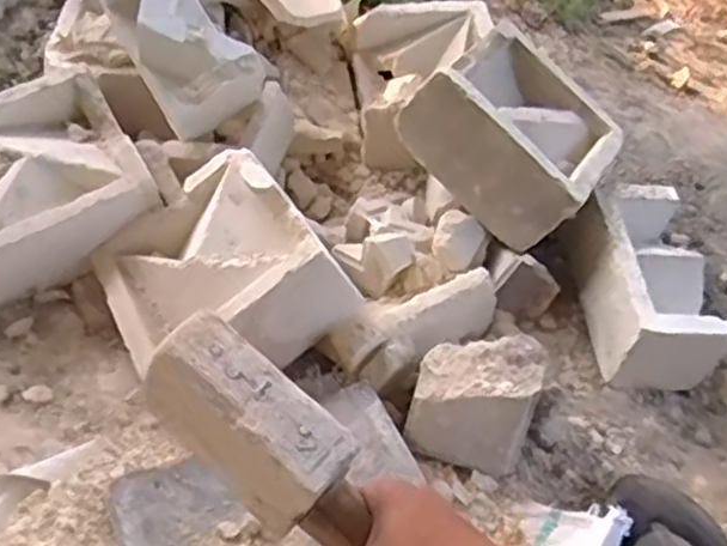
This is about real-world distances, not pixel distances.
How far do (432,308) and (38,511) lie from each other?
0.39m

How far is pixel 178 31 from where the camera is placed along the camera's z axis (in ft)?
2.83

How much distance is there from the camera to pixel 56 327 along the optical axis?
0.84 m

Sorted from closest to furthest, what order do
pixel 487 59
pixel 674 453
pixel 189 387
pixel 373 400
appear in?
pixel 189 387 → pixel 373 400 → pixel 674 453 → pixel 487 59

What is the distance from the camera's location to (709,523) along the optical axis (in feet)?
2.47

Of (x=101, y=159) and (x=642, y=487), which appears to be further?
(x=101, y=159)

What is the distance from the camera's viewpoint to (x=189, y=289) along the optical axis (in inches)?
31.05

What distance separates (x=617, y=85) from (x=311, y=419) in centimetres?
87.7

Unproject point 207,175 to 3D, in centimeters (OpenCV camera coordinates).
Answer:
(-16.1, -10.0, 85.0)

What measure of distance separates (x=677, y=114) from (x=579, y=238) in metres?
0.37

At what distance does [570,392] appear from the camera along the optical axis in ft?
2.82

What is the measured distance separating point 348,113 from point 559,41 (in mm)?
379

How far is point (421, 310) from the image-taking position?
79.6cm

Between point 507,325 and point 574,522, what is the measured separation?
231mm

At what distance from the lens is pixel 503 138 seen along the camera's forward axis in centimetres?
83.5

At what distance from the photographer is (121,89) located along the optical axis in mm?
954

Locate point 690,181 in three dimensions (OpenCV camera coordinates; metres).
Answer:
(0.410, -0.115, 1.049)

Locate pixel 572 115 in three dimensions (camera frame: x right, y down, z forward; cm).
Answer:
(23.6, -17.8, 94.4)

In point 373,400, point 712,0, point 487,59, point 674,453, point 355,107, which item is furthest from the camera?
point 712,0

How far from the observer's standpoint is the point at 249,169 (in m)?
0.81

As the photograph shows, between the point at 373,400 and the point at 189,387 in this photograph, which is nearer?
the point at 189,387

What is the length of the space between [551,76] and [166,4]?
17.19 inches

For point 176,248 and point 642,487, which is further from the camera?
point 176,248
